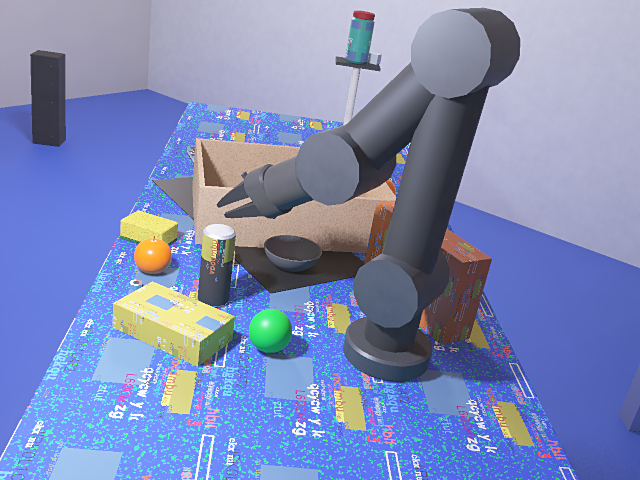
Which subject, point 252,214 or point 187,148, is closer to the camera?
point 252,214

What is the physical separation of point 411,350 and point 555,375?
1.93 m

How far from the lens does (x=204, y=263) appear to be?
1.14 meters

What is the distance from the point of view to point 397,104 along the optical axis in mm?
927

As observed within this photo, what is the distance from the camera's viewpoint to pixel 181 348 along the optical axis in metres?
1.02

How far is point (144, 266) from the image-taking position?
3.972 ft

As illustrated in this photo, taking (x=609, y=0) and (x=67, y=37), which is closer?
(x=609, y=0)

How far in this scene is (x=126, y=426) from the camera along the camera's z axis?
34.72 inches

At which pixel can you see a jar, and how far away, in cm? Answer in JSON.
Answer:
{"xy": [360, 37], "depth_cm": 179.4}

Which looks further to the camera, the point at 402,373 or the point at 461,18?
the point at 402,373

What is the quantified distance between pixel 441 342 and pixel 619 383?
6.451 ft

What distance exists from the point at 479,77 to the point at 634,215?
3.39 metres

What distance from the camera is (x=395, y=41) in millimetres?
4411

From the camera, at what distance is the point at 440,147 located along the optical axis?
3.021 ft

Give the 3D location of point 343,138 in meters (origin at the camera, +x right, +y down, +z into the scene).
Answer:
(0.032, -0.140, 0.959)

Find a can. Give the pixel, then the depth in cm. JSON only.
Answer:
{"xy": [216, 265], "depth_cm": 113.1}

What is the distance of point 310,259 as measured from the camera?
1354mm

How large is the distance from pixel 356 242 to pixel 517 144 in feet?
9.76

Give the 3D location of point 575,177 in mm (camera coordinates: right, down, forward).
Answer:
(1467, -359, 3993)
